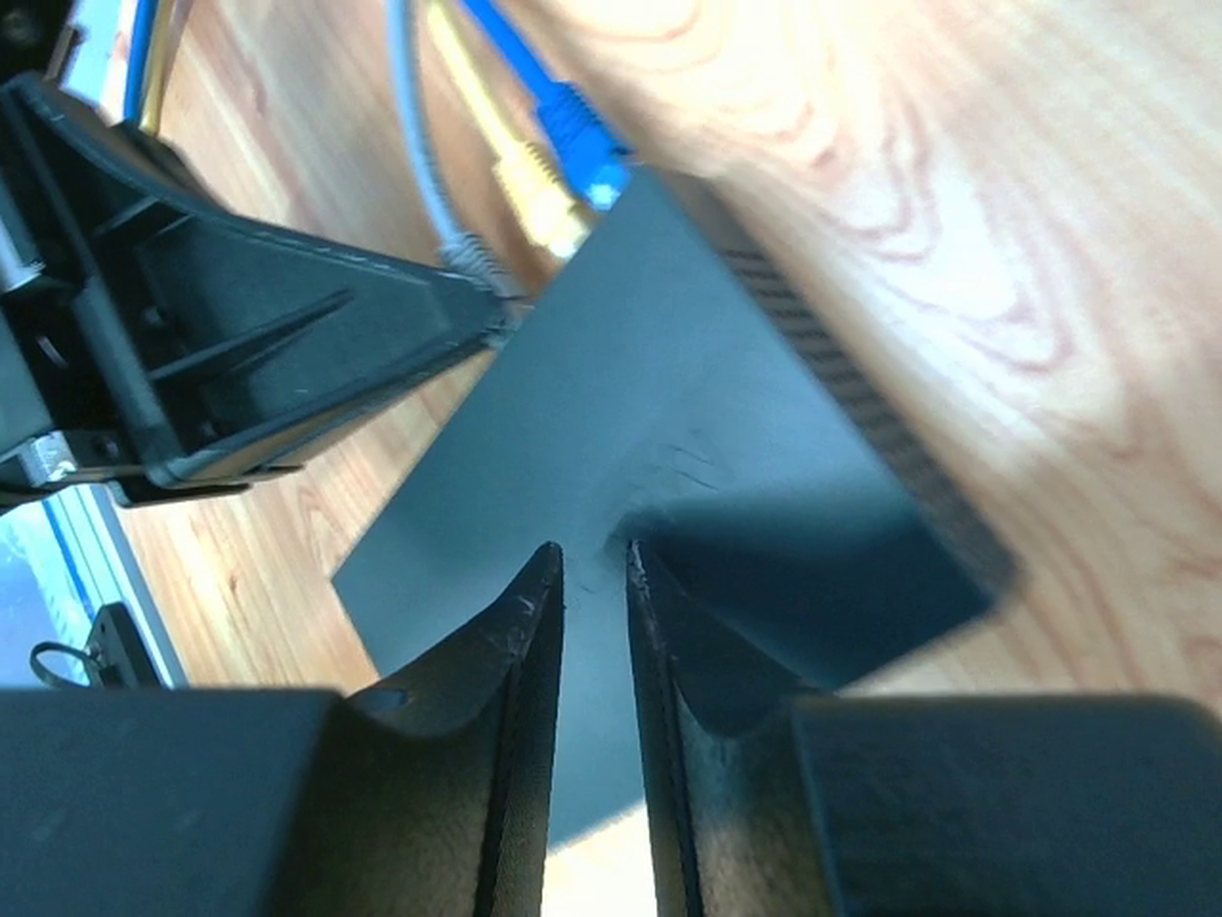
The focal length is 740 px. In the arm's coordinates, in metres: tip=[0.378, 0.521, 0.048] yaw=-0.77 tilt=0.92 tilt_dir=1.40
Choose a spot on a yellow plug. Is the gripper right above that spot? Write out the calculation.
Yellow plug: at (554, 218)
Spot straight below the gripper: (606, 553)
Offset right in the picture ≈ -0.019 m
Offset up in the picture ≈ 0.068 m
Picture right, in the arm's axes = (cos(yaw), sin(yaw)) = (cos(-0.77), sin(-0.77)) = (0.718, -0.696)
Picture up, in the arm's axes = (-sin(yaw), cos(yaw)) = (0.696, 0.718)
Move = offset right * picture right + offset up * picture up = -0.019 * (0.718, -0.696) + 0.068 * (0.696, 0.718) = (0.034, 0.062) m
Goal = tip + move = (0.378, 0.521) + (0.034, 0.062) = (0.412, 0.583) m
Distance to move = sqrt(0.034^2 + 0.062^2) = 0.071 m
Lined up (within 0.02 m)? 0.071 >= 0.02, so no
